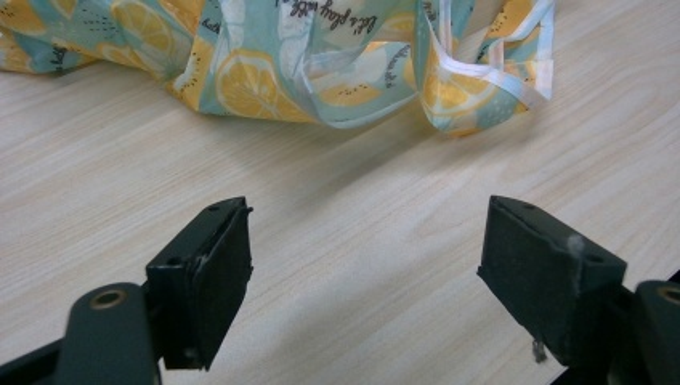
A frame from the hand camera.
Prompt: Which sits in front relative to the camera, the surface at <209, 218> or the surface at <445, 108>?
Response: The surface at <209, 218> is nearer.

Prompt: Looking at this photo, what's the depth of the surface at <517, 364>? Measure in cm.
Response: About 12.1 cm from the camera.

Prompt: The surface at <576, 109> to the surface at <74, 40>, how far? Measure in cm.
Response: About 26.0 cm.

Prompt: Length of the straight line joining the surface at <209, 218> and the surface at <445, 108>? Measure in cm.
Response: Roughly 11.3 cm.

Prompt: What's the as-the-crow-flies distance from the surface at <616, 45> to the surface at <64, 356>? Measure in cm.
Response: I'd say 26.6 cm.

Prompt: Is the surface at <64, 356> more in the foreground than the surface at <616, 45>?
Response: Yep

Prompt: The surface at <74, 40> — depth? Measure in cm.
Response: Close to 17.9 cm.

